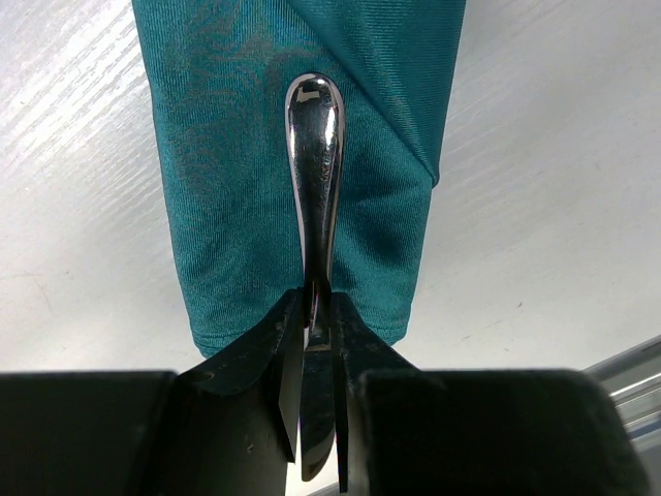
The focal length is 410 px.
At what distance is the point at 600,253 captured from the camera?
18.4cm

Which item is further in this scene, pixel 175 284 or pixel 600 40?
pixel 175 284

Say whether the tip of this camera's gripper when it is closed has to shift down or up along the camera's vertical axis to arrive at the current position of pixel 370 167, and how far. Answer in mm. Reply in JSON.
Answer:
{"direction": "up", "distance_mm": 45}

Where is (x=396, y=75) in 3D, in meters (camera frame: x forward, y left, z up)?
(0.115, -0.018, 0.051)

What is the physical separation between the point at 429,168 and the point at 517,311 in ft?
0.34

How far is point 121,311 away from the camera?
170 mm

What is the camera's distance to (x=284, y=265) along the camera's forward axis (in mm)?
151

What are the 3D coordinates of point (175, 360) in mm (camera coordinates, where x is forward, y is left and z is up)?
(189, 75, -50)

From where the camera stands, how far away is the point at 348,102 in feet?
0.41

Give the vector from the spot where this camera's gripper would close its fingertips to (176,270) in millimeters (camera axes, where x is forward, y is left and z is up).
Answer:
(12, 57, 10)

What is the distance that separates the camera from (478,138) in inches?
5.70

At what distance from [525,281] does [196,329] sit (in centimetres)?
14.7

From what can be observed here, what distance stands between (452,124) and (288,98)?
2.33 inches

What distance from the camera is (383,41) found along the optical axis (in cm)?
10.8

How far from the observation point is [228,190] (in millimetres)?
133

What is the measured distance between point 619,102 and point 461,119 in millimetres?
59

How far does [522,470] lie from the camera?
0.03 m

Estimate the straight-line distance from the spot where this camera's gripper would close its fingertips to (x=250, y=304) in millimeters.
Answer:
26

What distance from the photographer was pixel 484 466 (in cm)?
2.9

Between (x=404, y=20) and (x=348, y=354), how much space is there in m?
0.09

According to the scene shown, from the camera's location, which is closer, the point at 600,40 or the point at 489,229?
the point at 600,40

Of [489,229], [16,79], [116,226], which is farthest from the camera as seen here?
[489,229]

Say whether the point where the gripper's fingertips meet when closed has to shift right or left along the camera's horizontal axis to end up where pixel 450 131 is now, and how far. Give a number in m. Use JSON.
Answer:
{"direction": "right", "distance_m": 0.047}

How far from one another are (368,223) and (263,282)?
1.74 inches

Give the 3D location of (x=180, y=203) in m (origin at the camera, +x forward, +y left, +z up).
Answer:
(0.133, 0.050, 0.017)

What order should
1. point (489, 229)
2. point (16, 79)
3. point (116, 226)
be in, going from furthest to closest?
point (489, 229) > point (116, 226) > point (16, 79)
